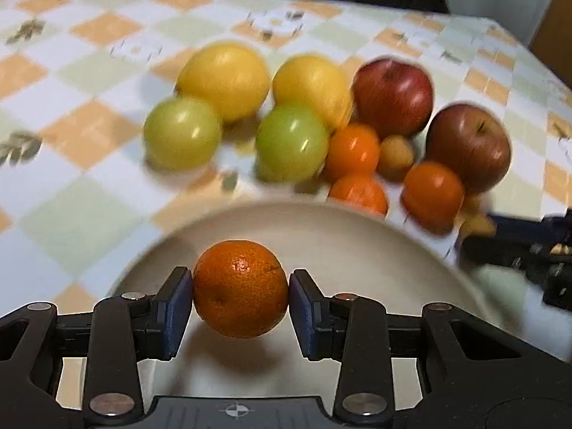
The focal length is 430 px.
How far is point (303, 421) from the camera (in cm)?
5.7
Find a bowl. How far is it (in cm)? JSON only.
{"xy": [362, 225], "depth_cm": 22.7}
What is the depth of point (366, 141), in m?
0.27
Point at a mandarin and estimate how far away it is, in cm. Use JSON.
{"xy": [240, 287], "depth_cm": 14.7}
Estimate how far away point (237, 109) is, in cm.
27.6
